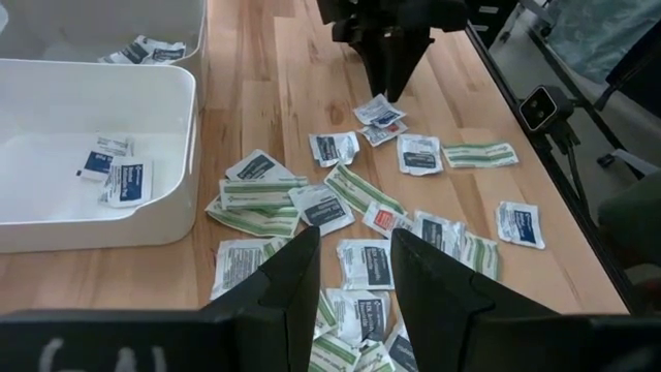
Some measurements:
<question>How far away does the green-and-white strip at 349,186 sit from the point where this was shot in m?</question>
<answer>0.341 m</answer>
<question>From this vantage point, how far off is the white tray at 69,102 in m?</question>
<answer>0.297 m</answer>
<question>Does the white tray at 69,102 appear on the left or right relative to the tool tip?</question>
<answer>left</answer>
